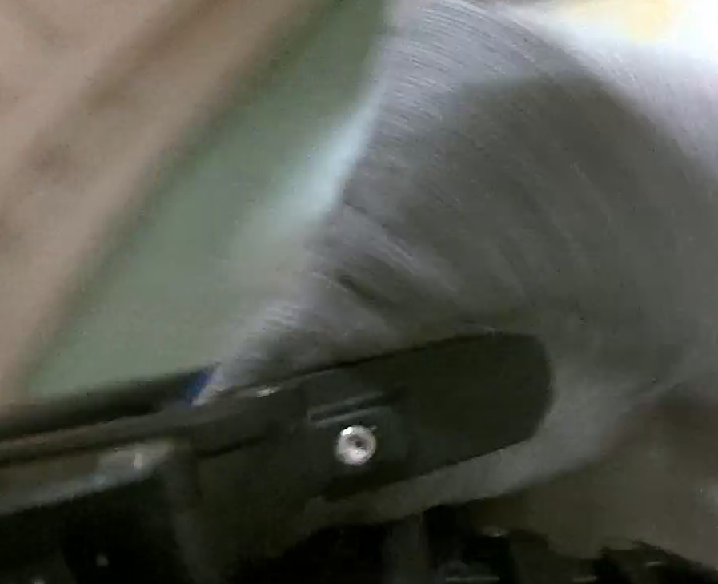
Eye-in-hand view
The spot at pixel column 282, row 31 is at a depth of 0.932 m.
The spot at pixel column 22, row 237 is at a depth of 0.719 m.
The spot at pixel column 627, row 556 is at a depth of 0.077 m.
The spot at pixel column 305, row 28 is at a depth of 0.964 m.
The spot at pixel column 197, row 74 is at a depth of 0.847 m.
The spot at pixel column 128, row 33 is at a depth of 0.757 m.
